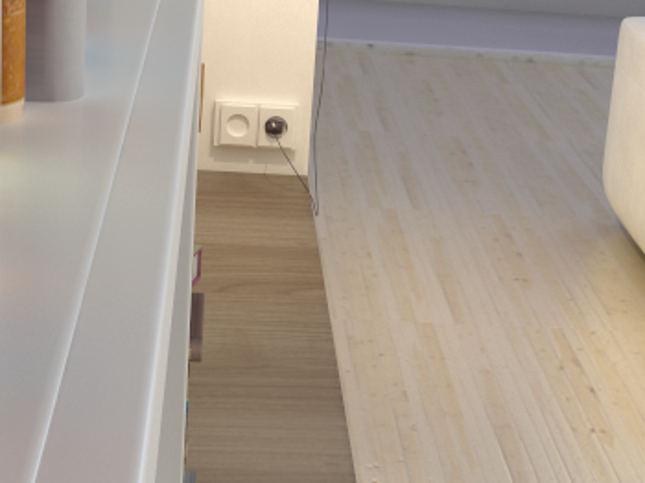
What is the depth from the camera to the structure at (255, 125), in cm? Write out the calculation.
Edges: (213, 124), (296, 127)
Actual size parallel to the image plane ≈ 20.6 cm
Size in pixels = sqrt((296 - 213)^2 + (127 - 124)^2) = 83 px
Focal length ≈ 1630 px
Distance from the camera = focal length * actual size / size in pixels = 1630 * 20.6 / 83 = 404.6 cm
